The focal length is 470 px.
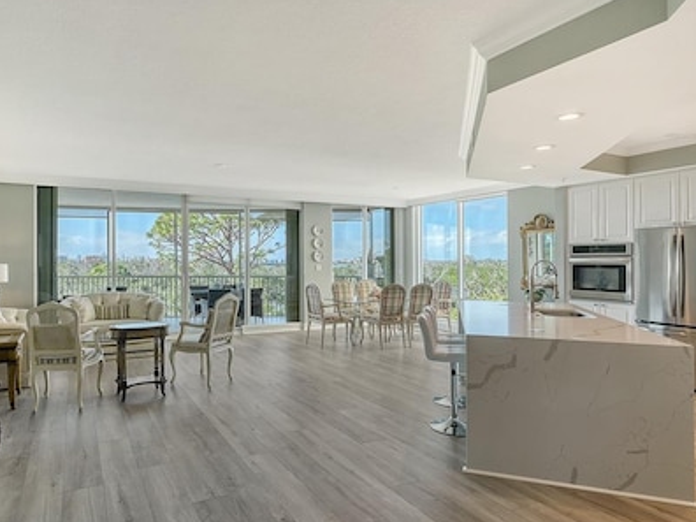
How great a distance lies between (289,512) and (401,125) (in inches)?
129

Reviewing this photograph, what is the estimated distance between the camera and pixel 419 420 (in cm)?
397

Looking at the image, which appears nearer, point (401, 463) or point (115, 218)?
point (401, 463)

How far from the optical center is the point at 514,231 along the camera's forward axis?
314 inches

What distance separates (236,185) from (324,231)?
2.20 meters

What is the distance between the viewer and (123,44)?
251 cm

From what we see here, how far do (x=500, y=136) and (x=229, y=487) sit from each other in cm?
304

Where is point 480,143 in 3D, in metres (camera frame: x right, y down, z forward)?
(1.02, -0.93, 3.85)

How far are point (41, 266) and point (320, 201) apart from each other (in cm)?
498

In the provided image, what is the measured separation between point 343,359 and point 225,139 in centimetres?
330

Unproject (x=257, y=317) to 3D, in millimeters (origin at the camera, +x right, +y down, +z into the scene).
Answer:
(-1732, 1048, 8669)

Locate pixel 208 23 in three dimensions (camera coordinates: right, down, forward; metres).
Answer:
(-0.73, -1.23, 2.33)

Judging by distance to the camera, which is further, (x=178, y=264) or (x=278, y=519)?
(x=178, y=264)

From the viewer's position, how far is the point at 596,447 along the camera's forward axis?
2962 mm

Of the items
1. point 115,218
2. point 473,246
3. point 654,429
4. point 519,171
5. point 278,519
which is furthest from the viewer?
point 473,246

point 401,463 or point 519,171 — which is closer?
point 401,463

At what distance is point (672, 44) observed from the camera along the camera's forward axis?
2208 millimetres

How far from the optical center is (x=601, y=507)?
2.75 meters

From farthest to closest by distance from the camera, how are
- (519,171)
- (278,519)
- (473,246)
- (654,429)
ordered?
(473,246), (519,171), (654,429), (278,519)

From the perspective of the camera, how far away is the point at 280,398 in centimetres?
449

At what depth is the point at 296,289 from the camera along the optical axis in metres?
9.11

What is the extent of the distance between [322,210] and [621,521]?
7.38 meters

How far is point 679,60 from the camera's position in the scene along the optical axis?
2.38 metres
